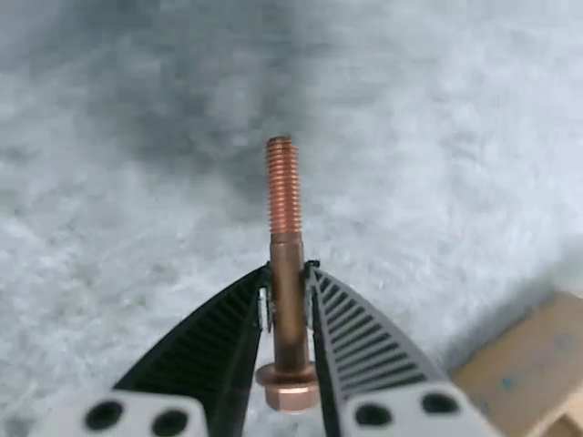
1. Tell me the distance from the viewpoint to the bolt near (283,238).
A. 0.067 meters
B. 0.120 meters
B.
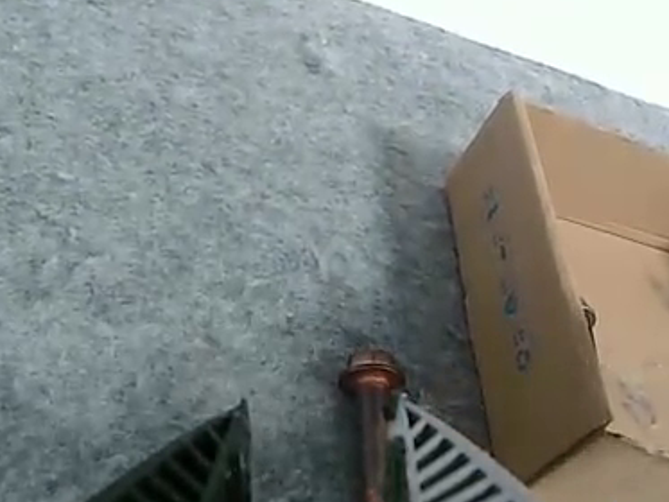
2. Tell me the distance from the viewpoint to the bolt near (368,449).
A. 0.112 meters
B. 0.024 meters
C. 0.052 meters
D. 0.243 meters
D.
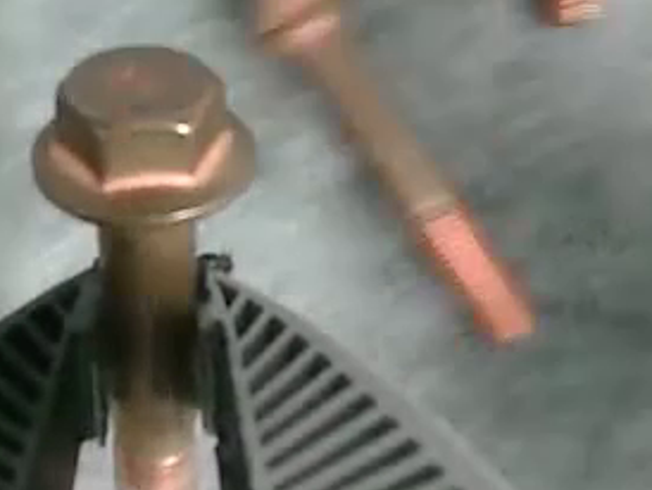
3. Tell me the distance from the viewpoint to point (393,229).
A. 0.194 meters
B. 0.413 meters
A.
